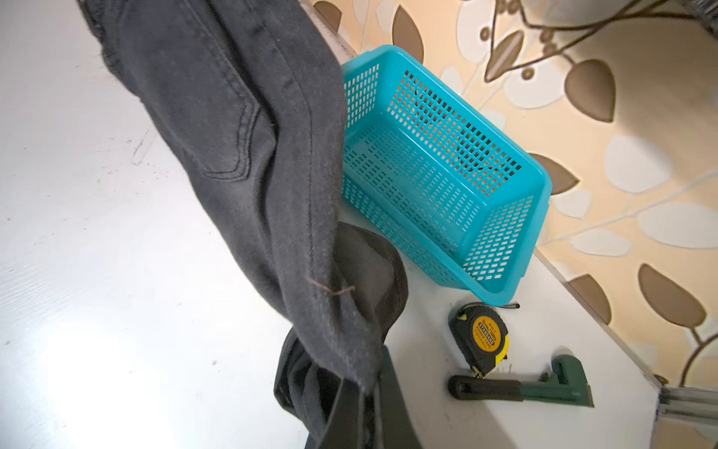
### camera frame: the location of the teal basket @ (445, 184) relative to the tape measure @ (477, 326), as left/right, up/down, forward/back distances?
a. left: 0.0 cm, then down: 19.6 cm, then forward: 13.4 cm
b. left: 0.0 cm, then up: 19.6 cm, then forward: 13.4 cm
b.

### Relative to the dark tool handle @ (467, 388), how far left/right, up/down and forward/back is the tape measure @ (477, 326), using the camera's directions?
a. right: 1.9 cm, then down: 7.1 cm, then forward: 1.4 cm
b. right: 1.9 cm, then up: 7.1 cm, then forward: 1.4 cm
b.

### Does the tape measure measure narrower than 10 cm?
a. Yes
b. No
a.

